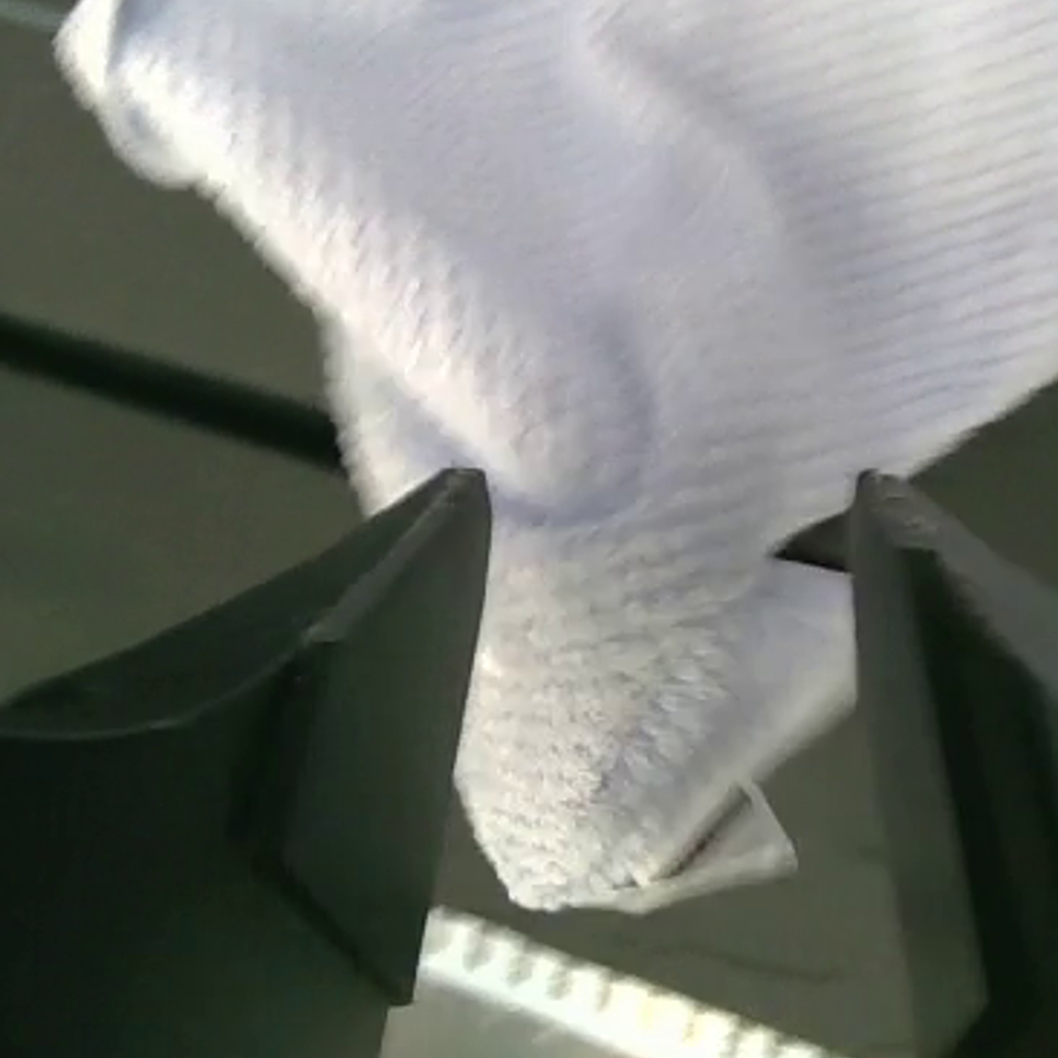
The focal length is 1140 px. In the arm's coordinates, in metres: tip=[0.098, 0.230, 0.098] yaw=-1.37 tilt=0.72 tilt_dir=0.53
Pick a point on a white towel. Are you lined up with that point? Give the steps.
White towel: pixel (718, 79)
Spot straight below the gripper: (788, 381)
Error right in the image ≈ -0.015 m
Error up in the image ≈ 0.059 m
Image right, in the arm's axes = (cos(yaw), sin(yaw)) = (cos(-1.37), sin(-1.37)) = (0.199, -0.980)
Image up, in the arm's axes = (-sin(yaw), cos(yaw)) = (0.980, 0.199)
Move = error right × image right + error up × image up = -0.015 × (0.199, -0.980) + 0.059 × (0.980, 0.199) = (0.055, 0.026) m
Target = tip + move = (0.098, 0.230) + (0.055, 0.026) = (0.153, 0.256) m
Length of the move = √(0.055² + 0.026²) = 0.061 m
Lined up (within 0.02 m)? 0.061 ≥ 0.02, so no
